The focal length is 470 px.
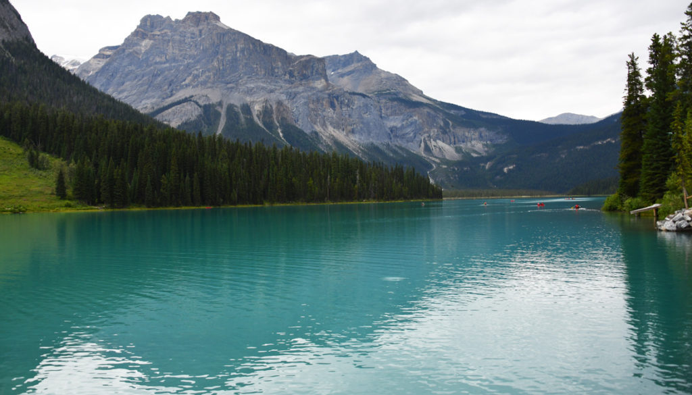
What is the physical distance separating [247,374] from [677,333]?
19.2 metres

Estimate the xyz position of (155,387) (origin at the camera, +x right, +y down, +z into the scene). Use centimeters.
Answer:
(-683, 681, 1664)

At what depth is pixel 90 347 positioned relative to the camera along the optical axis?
20875 millimetres

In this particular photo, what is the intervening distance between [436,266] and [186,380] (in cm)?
2832

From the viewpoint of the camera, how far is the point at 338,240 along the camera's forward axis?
210 feet

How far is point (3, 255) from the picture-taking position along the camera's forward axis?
162 ft

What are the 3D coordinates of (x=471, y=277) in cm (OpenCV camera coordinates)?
(970, 623, 3603)

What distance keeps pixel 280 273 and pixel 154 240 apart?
3217cm

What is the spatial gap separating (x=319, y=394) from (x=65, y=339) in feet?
44.7

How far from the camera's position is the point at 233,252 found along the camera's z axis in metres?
52.1

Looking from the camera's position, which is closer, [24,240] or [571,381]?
[571,381]

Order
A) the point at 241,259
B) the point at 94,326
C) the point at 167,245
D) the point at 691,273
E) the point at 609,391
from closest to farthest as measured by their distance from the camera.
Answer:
the point at 609,391 < the point at 94,326 < the point at 691,273 < the point at 241,259 < the point at 167,245

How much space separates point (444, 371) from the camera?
58.5 feet

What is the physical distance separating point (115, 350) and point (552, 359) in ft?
61.0

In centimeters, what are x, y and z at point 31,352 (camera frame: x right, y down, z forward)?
(-1359, 672, 2011)

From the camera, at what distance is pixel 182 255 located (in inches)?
1955

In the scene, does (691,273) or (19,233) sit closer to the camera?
(691,273)

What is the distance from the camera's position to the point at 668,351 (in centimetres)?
1906

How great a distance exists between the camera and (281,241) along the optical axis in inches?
2469

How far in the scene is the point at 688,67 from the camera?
242ft

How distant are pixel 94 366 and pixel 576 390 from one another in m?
18.1

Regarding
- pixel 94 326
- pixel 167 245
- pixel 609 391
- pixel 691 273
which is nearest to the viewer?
pixel 609 391

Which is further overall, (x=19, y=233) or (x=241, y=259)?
(x=19, y=233)
